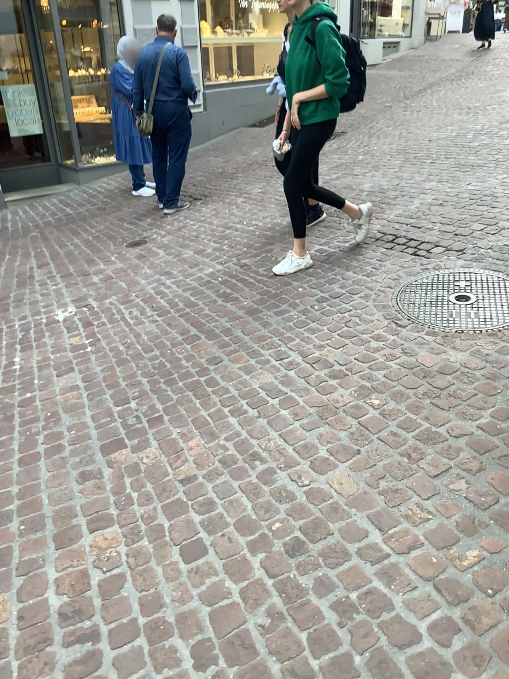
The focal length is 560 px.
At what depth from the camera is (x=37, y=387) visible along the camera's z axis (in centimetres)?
284

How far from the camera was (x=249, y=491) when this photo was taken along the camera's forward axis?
201 centimetres

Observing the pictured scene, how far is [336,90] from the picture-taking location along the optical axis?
329 centimetres

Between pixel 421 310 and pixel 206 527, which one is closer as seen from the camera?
pixel 206 527

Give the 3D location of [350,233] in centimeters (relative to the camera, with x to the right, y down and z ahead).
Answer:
(71, -73, 416)

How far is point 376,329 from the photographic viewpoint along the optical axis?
2947 mm

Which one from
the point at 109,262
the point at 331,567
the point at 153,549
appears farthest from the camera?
the point at 109,262

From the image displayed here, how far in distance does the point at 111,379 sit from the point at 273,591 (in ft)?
4.89

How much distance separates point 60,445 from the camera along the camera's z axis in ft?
7.79

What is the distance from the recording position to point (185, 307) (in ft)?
11.3

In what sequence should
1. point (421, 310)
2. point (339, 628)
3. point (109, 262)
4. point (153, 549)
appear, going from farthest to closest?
point (109, 262) > point (421, 310) > point (153, 549) > point (339, 628)

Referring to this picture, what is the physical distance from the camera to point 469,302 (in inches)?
122

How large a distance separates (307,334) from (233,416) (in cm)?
76

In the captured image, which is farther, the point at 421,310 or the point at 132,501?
the point at 421,310

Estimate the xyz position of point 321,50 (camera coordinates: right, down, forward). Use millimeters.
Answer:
(381, -1590, 3191)

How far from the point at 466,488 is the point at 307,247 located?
7.99ft

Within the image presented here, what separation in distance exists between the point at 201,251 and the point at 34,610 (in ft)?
9.78

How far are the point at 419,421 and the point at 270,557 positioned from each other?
0.85 metres

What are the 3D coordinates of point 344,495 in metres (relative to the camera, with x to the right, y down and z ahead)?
(0.31, 0.56, 1.94)

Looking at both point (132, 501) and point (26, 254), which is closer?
point (132, 501)

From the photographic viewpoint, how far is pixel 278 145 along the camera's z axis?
11.5 feet

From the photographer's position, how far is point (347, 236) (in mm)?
4117

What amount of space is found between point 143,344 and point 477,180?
3.30 meters
